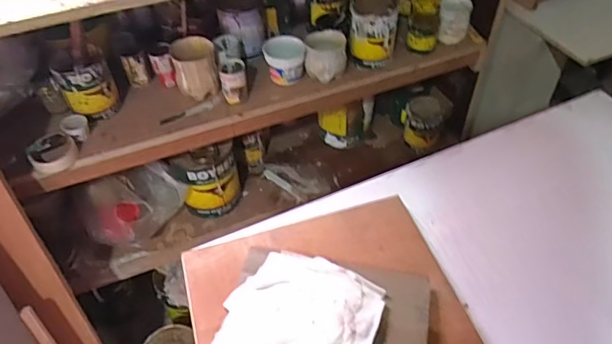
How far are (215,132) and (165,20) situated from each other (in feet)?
1.169

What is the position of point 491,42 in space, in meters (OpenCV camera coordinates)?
(0.466, -0.325, 1.215)

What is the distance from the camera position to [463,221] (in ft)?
2.234

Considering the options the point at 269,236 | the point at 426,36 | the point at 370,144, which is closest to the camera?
the point at 269,236

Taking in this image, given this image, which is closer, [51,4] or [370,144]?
[51,4]

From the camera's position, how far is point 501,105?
1.317m

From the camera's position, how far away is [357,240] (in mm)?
641

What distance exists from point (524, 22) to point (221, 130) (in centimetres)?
75.9

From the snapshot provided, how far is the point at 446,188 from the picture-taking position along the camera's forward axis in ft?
2.403

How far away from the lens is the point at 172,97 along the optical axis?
1089mm

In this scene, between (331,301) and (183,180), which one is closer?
(331,301)

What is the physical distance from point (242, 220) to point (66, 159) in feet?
1.604

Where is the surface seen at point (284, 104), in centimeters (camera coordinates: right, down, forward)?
(-4.8, -14.9, 107.0)

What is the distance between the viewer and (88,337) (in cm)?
105.7

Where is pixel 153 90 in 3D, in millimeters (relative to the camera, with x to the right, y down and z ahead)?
(-348, -185, 1103)

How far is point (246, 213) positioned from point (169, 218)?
8.00 inches

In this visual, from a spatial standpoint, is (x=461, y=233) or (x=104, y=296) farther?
(x=104, y=296)

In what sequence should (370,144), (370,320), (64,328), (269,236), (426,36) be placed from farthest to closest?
(370,144)
(426,36)
(64,328)
(269,236)
(370,320)

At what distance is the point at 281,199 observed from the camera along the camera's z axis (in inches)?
53.04

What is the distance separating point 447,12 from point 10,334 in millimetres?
1152

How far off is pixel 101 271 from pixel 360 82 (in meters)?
0.797

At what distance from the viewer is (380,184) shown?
726 mm

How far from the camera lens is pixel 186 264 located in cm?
63.0
